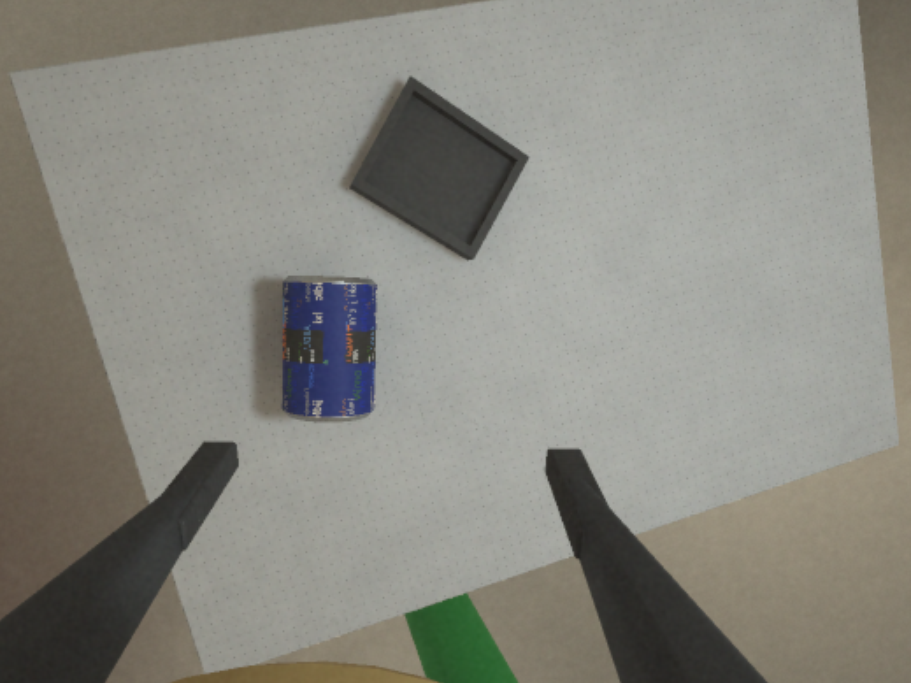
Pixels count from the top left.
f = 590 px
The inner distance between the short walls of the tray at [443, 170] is 10.4cm.
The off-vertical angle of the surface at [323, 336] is 80 deg.
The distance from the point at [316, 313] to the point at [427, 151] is 17.8cm.
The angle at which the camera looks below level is 74 deg.
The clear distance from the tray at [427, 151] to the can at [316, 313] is 6.2cm.
